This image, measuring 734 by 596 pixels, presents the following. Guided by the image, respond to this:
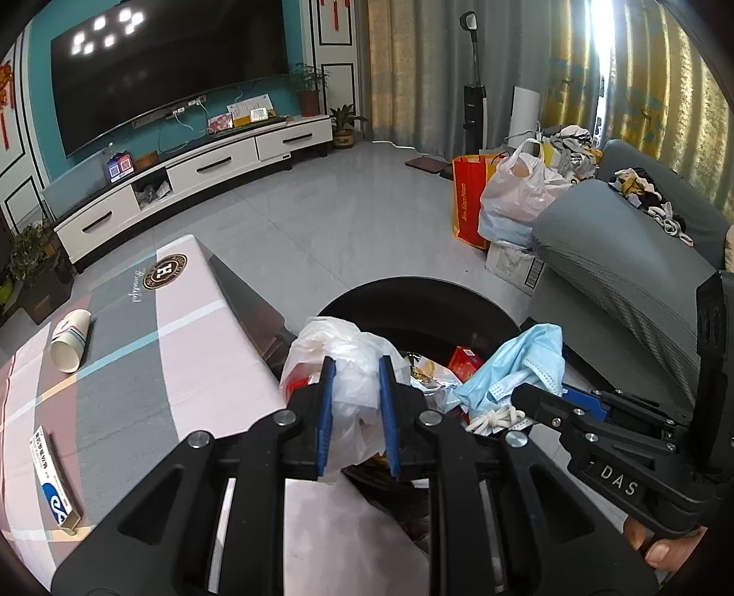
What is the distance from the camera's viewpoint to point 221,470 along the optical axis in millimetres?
60

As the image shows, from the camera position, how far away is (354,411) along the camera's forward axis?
10.9cm

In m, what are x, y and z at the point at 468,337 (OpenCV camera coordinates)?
(0.133, 0.050, 0.312)

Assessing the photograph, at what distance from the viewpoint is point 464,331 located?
1.025ft

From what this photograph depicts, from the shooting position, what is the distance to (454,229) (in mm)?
1128

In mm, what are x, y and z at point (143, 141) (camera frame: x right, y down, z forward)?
(-1378, -997, 1240)

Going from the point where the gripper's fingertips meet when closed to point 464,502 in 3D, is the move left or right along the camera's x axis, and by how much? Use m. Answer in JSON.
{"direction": "right", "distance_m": 0.023}

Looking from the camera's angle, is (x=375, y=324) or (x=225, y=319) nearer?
(x=225, y=319)

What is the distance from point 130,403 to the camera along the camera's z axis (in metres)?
0.205

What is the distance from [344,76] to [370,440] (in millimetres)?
2607

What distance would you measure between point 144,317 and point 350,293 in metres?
0.270

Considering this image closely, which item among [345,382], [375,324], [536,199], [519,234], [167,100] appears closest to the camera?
[345,382]

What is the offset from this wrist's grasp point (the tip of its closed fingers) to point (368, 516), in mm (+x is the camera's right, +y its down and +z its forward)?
(9, 118, 19)

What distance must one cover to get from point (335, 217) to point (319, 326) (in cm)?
120.2

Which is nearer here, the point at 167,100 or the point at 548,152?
the point at 548,152

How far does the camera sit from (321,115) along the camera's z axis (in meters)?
1.810

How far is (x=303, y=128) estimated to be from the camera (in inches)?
67.37

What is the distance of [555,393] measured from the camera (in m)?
0.126

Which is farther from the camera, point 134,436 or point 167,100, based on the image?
point 167,100

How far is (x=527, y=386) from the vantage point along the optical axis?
137 millimetres

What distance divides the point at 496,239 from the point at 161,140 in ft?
6.537

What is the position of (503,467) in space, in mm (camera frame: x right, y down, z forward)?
(39, 46, 57)

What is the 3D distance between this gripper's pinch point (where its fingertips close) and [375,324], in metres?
0.194

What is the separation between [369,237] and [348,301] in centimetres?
88.6

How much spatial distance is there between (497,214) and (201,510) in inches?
37.62

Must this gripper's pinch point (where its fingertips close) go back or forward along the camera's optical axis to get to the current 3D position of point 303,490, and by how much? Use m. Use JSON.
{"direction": "forward", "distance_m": 0.034}

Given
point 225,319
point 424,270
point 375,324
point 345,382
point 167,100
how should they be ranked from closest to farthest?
point 345,382 < point 225,319 < point 375,324 < point 424,270 < point 167,100
